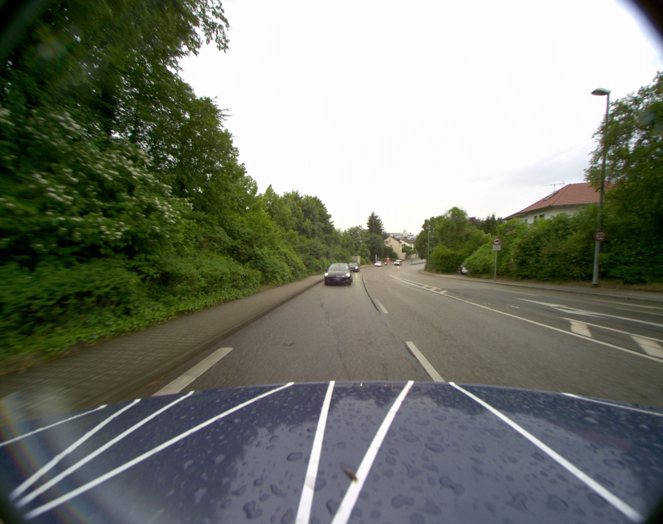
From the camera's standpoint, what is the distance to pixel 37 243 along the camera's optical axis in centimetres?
381

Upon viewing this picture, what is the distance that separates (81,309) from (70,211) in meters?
1.76

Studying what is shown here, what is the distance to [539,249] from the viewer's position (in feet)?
54.6

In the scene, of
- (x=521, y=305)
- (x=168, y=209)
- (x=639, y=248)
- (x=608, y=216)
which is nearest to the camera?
(x=168, y=209)

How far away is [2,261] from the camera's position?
3716mm

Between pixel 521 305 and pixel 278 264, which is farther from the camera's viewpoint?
pixel 278 264

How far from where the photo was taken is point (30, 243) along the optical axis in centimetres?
376

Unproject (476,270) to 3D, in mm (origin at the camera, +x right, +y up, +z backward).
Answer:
(14986, -569, -24212)

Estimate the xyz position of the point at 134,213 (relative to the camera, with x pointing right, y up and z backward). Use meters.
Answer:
(-4.36, 1.13, -5.11)

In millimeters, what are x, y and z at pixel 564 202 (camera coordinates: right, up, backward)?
(26955, 7267, -27083)

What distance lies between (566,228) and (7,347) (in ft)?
78.7

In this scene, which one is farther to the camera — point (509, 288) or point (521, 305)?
point (509, 288)

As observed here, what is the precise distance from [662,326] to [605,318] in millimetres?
981

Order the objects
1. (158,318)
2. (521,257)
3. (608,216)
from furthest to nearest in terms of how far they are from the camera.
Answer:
1. (521,257)
2. (608,216)
3. (158,318)

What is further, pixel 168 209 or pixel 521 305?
pixel 521 305

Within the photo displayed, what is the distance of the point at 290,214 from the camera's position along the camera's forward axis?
29.2m

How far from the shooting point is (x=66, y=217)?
160 inches

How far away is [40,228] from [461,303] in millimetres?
11423

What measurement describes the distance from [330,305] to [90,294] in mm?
6393

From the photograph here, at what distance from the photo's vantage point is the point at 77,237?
3954 millimetres

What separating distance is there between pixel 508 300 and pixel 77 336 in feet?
43.9

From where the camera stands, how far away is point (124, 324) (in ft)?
15.5

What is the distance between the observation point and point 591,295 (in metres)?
11.3
